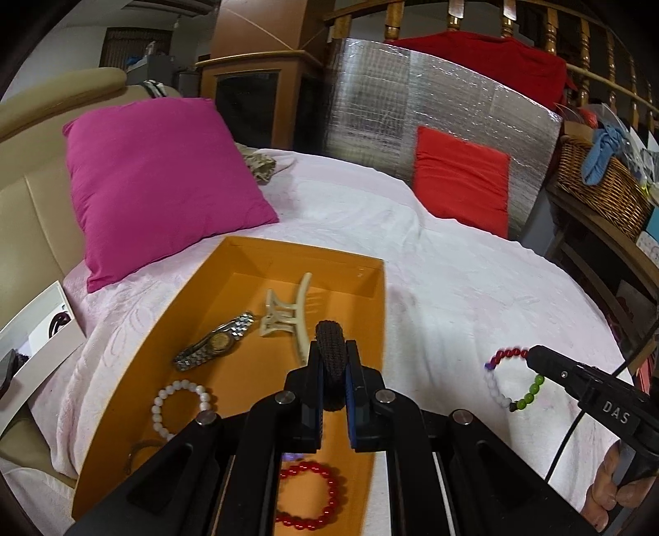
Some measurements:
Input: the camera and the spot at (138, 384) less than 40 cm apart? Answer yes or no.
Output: yes
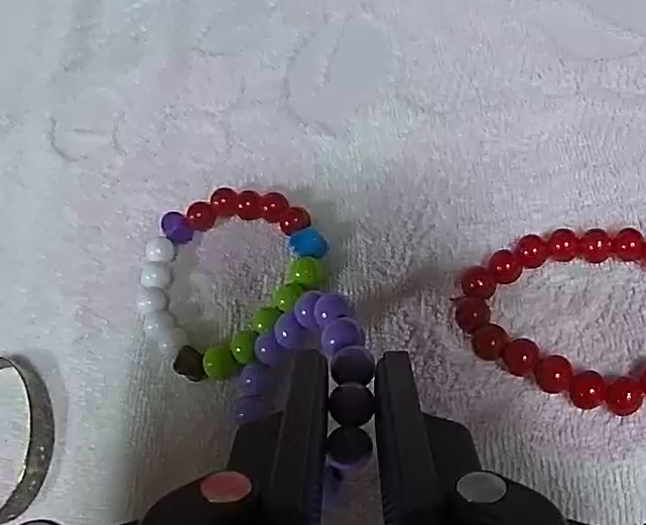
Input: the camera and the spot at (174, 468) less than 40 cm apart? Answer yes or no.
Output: yes
